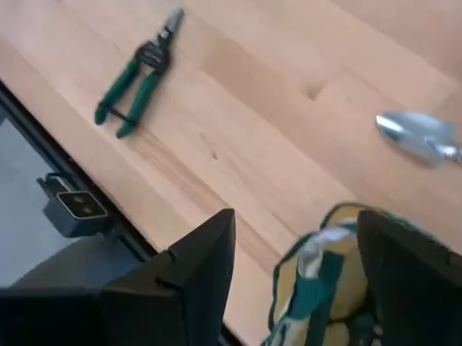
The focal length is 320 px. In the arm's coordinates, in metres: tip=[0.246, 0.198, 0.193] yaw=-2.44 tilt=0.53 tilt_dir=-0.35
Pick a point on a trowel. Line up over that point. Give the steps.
Trowel: pixel (421, 134)
Where the gripper would land: (340, 209)
Gap right in the image: about 0.074 m
Gap up in the image: about 0.069 m
Image right, in the arm's axes = (cos(yaw), sin(yaw)) = (cos(-2.44), sin(-2.44)) = (-0.764, -0.645)
Image up, in the arm's axes = (-sin(yaw), cos(yaw)) = (0.645, -0.764)
Move = gap right * image right + gap up * image up = 0.074 * (-0.764, -0.645) + 0.069 * (0.645, -0.764) = (-0.012, -0.100) m
New position = tip + move = (0.246, 0.198) + (-0.012, -0.100) = (0.234, 0.098) m
Distance to move = sqrt((-0.012)^2 + (-0.100)^2) = 0.101 m
Already lined up (within 0.02 m)? 0.101 >= 0.02, so no
